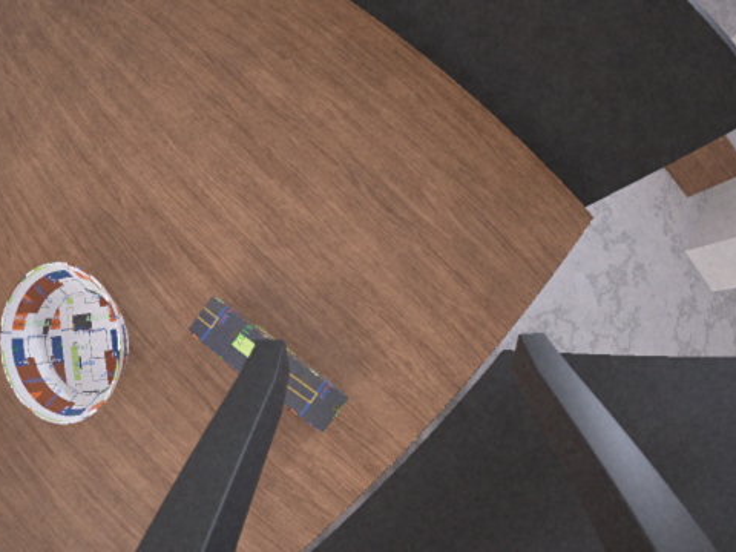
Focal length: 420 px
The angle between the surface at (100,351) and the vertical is 90 deg.
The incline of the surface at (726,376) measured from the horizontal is 90 deg.
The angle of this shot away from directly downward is 10 deg.
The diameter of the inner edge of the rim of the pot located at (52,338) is 17.3 cm.
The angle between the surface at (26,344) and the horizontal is 69 deg.
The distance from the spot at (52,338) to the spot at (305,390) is 34.2 cm.
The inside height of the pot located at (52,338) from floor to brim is 7.1 cm.
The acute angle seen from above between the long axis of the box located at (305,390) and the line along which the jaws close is 37 deg.
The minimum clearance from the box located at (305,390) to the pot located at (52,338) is 7.4 cm.
